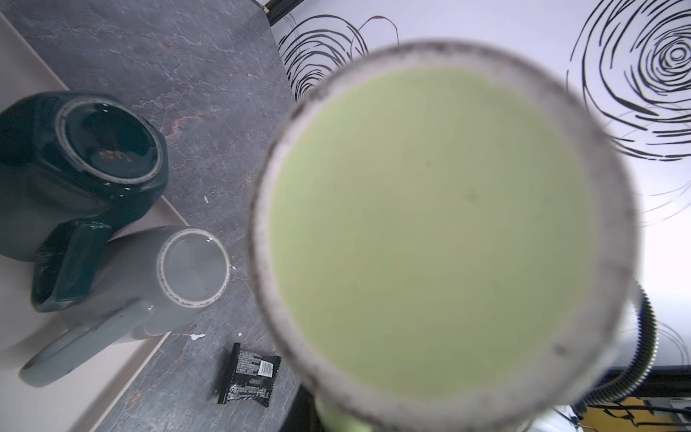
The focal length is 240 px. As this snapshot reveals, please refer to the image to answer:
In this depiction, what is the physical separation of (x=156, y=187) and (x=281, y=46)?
64.4cm

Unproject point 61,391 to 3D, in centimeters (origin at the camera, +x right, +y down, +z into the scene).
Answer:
(-19.7, 11.1, 16.8)

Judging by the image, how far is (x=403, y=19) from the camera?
0.53m

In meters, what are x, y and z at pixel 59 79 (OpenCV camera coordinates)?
(-0.248, -0.116, 0.211)

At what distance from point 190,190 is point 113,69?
0.13m

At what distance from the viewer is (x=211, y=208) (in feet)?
1.03

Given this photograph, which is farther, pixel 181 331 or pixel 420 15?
pixel 420 15

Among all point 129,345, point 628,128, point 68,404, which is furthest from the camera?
point 628,128

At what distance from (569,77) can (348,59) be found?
1.487ft

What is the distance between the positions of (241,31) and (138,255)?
48.5 centimetres

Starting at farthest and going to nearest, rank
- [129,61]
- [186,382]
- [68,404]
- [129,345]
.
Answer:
[129,61] > [186,382] > [129,345] > [68,404]

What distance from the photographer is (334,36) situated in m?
0.59

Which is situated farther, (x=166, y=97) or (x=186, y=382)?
(x=166, y=97)

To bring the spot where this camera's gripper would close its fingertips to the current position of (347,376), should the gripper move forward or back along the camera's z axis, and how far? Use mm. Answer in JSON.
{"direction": "back", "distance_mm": 48}

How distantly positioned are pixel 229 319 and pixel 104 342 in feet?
0.51

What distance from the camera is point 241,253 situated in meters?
0.34

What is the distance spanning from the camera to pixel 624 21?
0.42 meters

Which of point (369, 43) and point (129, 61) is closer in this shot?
point (129, 61)

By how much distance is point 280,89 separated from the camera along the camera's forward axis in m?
0.54

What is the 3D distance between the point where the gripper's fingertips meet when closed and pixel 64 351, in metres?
0.17

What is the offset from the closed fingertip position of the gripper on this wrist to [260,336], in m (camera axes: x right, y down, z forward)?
(-0.112, 0.097, 0.235)

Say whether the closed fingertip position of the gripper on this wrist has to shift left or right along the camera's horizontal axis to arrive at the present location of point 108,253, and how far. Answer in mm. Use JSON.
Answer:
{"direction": "left", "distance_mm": 155}

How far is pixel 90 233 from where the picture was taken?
0.14 meters

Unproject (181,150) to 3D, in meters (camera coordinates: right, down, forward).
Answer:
(-0.197, -0.080, 0.295)

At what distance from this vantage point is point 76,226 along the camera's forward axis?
0.448 feet

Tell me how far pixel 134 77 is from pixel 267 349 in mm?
345

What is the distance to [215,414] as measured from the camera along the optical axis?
254 mm
